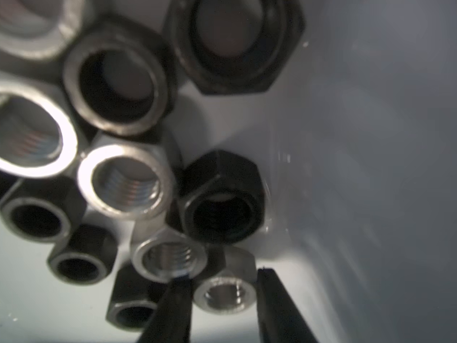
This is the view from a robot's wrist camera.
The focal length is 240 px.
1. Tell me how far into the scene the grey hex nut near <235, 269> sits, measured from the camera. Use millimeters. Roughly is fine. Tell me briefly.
Looks like 86mm.
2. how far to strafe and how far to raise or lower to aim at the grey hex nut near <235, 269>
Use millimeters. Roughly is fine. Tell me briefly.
The move is 6mm right and 16mm up.
